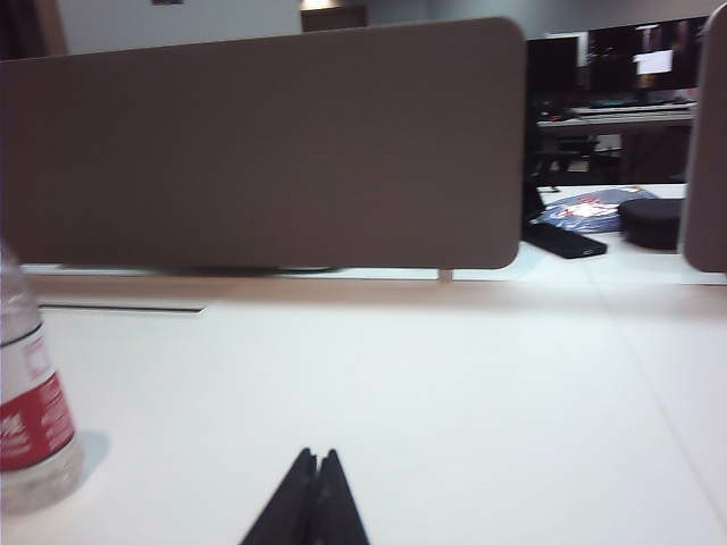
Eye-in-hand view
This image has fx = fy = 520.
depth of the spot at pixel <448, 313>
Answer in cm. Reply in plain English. Along the camera's viewing axis, the spot at pixel <448, 313> is 63.9 cm out.
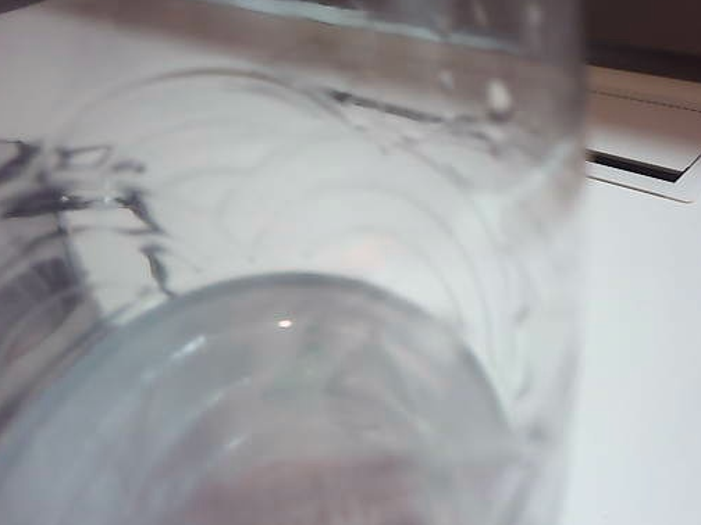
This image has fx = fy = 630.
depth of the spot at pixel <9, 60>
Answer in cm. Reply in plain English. Along the camera's viewing axis, the spot at pixel <9, 60> is 66.9 cm out.
